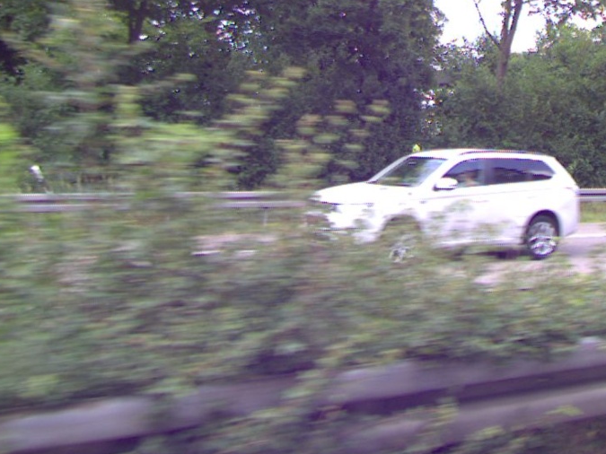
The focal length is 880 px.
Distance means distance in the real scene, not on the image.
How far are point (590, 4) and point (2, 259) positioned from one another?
79.2 feet

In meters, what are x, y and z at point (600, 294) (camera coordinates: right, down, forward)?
(1.16, 0.25, 3.39)

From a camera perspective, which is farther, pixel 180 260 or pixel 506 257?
pixel 506 257

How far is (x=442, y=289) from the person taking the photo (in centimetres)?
356

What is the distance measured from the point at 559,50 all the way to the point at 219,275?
127 feet

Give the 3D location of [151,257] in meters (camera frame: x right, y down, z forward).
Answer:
(-0.51, 0.10, 3.07)

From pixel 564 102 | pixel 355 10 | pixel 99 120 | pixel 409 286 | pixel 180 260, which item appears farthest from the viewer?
pixel 564 102

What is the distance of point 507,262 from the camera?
3.33 meters

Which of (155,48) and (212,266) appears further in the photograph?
(155,48)

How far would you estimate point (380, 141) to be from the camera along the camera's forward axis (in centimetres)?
2226

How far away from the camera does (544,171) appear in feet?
45.4

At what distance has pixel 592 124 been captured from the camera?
83.8 ft

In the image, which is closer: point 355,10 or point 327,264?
point 327,264

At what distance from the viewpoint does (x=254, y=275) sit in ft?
9.85

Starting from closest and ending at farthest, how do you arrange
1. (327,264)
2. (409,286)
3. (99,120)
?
(327,264)
(99,120)
(409,286)

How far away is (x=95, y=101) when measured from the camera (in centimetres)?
330

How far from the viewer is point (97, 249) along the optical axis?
287 centimetres

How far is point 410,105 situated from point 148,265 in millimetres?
20286

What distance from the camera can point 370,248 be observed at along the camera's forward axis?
10.1 ft

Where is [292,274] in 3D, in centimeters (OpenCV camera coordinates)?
(-3, 15, 303)

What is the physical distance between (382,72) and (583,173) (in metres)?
9.07

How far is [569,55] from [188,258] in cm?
3221

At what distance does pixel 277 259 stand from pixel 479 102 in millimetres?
21662
